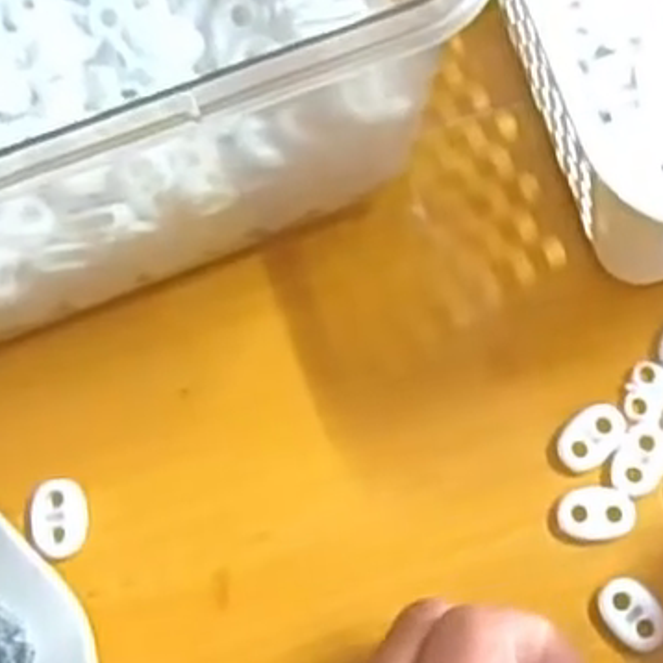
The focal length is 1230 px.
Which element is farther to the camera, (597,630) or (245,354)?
(245,354)

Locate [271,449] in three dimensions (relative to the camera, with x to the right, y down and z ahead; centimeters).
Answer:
(-1.7, 3.5, 37.5)

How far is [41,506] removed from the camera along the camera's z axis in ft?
1.213

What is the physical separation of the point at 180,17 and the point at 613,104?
13.1cm

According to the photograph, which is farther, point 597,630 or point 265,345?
point 265,345

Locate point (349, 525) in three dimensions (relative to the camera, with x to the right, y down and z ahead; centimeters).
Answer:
(0.6, 5.7, 36.7)

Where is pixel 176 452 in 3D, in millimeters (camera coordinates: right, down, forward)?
(-45, 36, 376)

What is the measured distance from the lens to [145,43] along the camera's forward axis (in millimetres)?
343

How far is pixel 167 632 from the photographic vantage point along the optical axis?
0.363 m

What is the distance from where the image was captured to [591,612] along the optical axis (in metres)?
0.348

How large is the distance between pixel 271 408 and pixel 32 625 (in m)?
0.089

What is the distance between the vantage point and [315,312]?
1.253ft

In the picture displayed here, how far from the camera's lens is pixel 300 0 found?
33.0 centimetres

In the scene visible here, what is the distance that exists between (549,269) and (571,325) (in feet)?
0.063

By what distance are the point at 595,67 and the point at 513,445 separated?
0.119 meters

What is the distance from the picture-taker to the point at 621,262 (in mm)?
366

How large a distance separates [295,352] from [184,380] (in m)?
0.034

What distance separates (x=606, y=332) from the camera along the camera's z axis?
1.212 feet

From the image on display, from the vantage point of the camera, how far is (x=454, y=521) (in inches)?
14.28

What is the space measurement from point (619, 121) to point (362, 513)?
0.468ft
